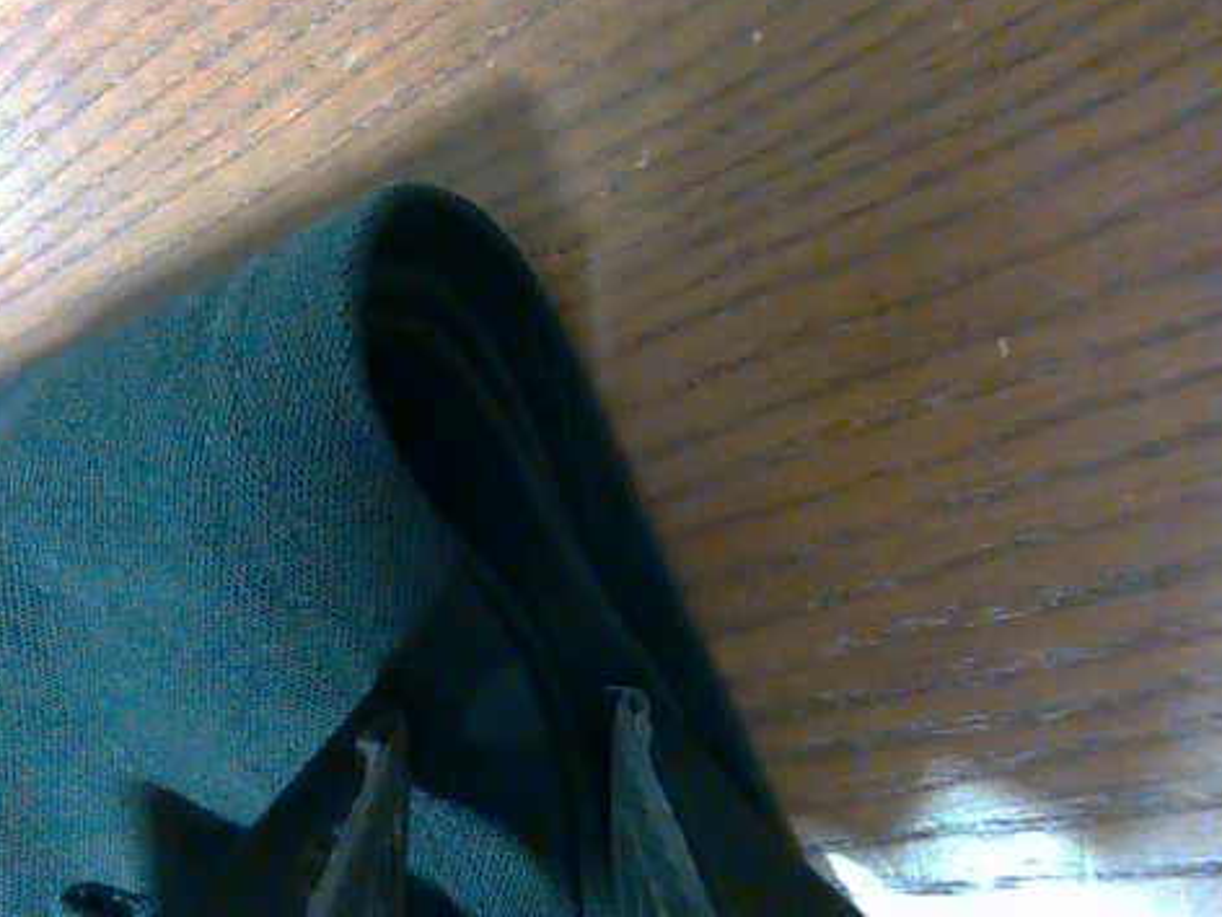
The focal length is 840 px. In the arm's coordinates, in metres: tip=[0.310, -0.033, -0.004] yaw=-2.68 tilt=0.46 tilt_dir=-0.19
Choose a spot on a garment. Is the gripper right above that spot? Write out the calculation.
Garment: at (94, 602)
Spot straight below the gripper: (508, 755)
Gap right in the picture ~ -0.051 m
Gap up in the picture ~ 0.014 m
Picture right, in the arm's axes = (cos(yaw), sin(yaw)) = (cos(-2.68), sin(-2.68)) = (-0.895, -0.445)
Picture up, in the arm's axes = (-sin(yaw), cos(yaw)) = (0.445, -0.895)
Move = gap right * picture right + gap up * picture up = -0.051 * (-0.895, -0.445) + 0.014 * (0.445, -0.895) = (0.052, 0.010) m
Goal = tip + move = (0.310, -0.033) + (0.052, 0.010) = (0.362, -0.023) m
Distance to move = sqrt(0.052**2 + 0.010**2) = 0.053 m
Lined up (within 0.02 m)? 0.053 >= 0.02, so no
